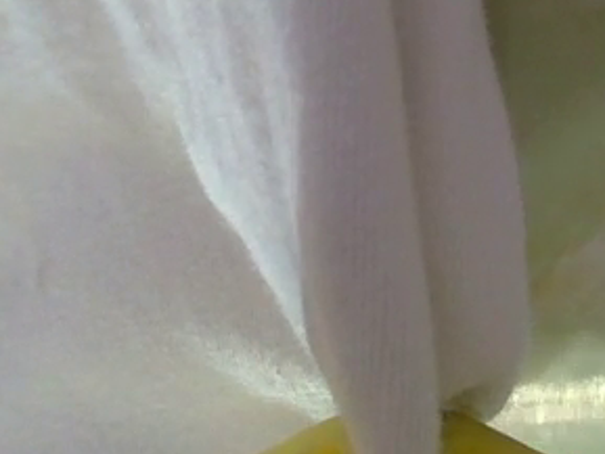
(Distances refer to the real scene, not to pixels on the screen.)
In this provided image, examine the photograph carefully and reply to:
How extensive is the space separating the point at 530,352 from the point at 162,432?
67 mm

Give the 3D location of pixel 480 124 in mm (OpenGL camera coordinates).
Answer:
(20, 12, -90)

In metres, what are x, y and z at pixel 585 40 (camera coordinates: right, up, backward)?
(0.032, 0.021, -0.087)

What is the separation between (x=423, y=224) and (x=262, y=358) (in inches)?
1.74

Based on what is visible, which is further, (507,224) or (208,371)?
(208,371)

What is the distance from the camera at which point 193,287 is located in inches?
5.02

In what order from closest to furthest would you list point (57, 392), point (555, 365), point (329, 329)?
1. point (329, 329)
2. point (555, 365)
3. point (57, 392)

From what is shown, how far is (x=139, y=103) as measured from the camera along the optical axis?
0.118 metres

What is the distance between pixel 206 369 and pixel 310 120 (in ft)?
0.200

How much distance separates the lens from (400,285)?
0.269ft

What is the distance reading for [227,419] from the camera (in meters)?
0.134

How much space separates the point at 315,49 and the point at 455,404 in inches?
1.62

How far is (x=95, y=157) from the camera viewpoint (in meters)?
0.129

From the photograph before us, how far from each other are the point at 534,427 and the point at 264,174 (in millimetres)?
51

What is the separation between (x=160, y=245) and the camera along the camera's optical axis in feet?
0.421

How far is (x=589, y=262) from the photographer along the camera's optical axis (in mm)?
98

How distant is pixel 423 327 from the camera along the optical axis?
0.273 ft

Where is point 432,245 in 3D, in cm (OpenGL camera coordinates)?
(1.4, -0.2, -9.0)

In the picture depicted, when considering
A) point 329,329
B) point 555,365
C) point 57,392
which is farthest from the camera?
point 57,392

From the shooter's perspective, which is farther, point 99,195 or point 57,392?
point 57,392

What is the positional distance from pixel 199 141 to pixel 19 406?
78 mm

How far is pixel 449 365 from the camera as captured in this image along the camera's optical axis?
8.9 cm

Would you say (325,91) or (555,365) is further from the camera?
(555,365)
